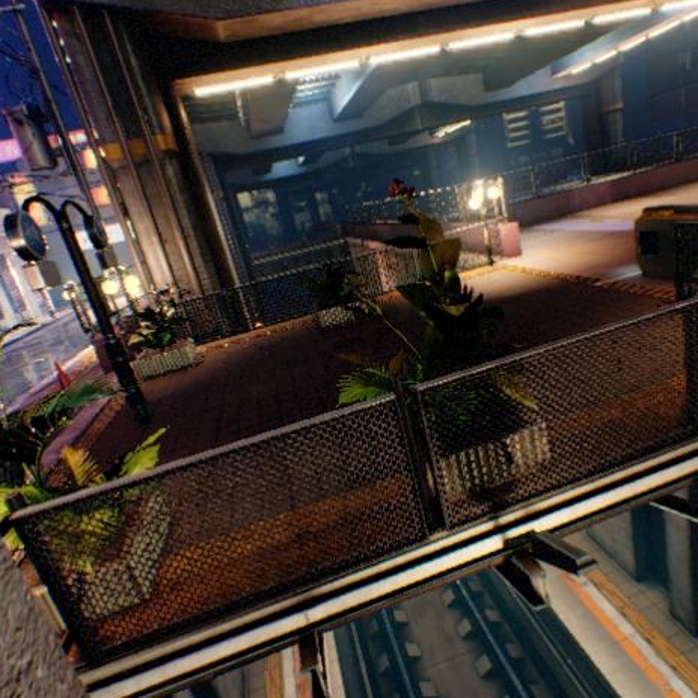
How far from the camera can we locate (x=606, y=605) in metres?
9.44

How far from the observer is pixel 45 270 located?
5758mm

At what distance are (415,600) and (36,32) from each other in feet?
254

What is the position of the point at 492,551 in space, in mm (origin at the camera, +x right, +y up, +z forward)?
(1213, -1686, 3968)

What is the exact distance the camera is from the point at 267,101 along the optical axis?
22.6 m

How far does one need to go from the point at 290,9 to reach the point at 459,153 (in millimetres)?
56263

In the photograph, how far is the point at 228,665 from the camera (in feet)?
13.1

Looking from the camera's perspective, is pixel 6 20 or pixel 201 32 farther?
pixel 6 20

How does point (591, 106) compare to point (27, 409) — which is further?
point (591, 106)

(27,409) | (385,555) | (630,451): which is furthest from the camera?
(27,409)

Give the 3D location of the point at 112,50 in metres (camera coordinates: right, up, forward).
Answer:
(-5.17, 6.61, 11.03)

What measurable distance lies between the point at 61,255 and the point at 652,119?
5531 cm

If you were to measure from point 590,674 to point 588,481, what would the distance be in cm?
751

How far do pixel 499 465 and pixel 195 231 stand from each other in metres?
10.6

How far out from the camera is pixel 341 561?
11.4ft

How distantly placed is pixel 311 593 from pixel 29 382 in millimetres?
14686

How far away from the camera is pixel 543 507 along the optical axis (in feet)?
12.6

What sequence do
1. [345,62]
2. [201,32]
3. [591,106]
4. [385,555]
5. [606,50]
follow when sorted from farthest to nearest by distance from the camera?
1. [591,106]
2. [606,50]
3. [345,62]
4. [201,32]
5. [385,555]

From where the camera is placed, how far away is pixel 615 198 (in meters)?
19.3

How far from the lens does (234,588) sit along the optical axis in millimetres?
3705

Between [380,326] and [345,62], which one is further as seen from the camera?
[345,62]

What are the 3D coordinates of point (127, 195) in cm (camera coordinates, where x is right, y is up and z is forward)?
(-522, 368, 1193)

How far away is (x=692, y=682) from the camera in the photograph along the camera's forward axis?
7.70 m
